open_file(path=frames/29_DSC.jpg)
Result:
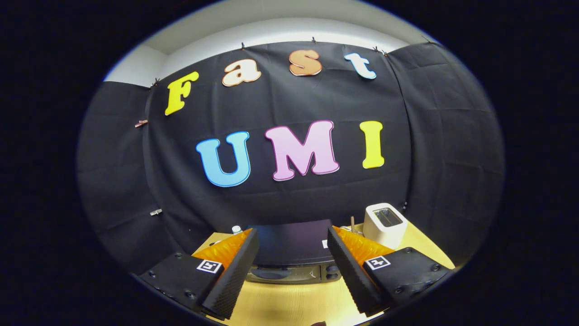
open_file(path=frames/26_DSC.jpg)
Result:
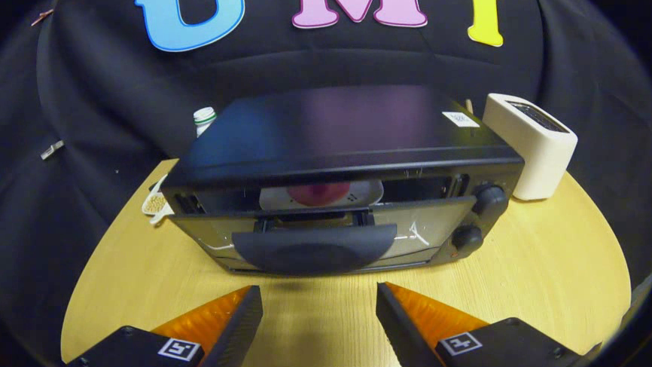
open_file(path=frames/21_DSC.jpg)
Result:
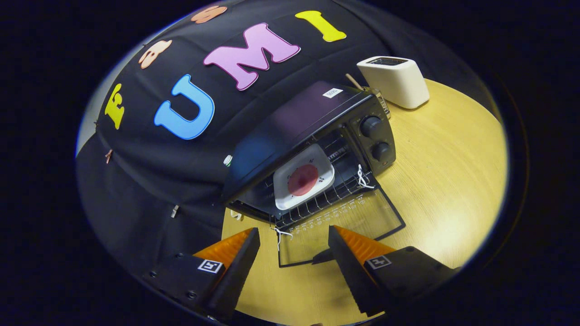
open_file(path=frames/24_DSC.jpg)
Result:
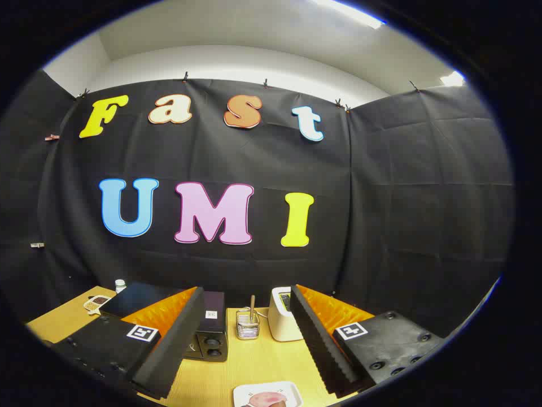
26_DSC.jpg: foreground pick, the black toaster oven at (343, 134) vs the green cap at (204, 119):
black toaster oven
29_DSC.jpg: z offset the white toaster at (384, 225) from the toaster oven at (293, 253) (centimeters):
9.5
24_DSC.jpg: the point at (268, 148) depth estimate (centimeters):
92.9
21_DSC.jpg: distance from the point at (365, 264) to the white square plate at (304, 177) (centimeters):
25.3
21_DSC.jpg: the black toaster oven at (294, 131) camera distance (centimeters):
21.3
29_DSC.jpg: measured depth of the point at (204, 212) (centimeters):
78.4
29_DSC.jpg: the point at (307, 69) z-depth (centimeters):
69.9
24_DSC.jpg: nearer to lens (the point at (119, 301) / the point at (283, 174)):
point at (119, 301)
